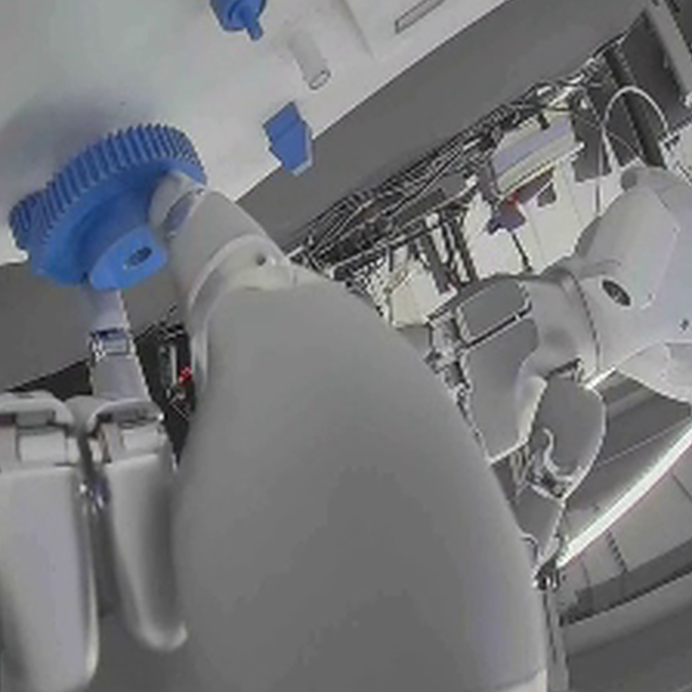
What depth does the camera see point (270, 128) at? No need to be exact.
Approximately 19 cm.
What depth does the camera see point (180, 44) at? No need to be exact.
Approximately 11 cm.
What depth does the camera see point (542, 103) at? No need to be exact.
Approximately 58 cm.
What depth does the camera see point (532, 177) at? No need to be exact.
Approximately 92 cm.
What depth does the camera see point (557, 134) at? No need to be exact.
Approximately 79 cm.
